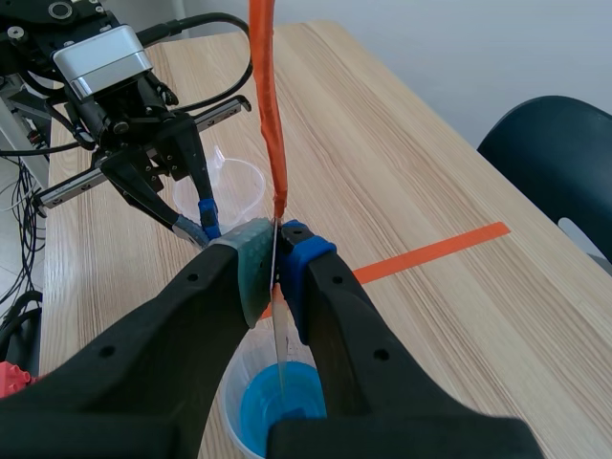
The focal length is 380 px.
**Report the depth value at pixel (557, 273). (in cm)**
43.1 cm

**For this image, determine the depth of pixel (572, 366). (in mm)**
362 mm

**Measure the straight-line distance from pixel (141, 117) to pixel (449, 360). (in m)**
0.343 m

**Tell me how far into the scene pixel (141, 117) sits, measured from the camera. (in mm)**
250 mm

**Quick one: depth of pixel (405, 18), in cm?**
98.8 cm

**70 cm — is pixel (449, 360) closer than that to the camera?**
yes

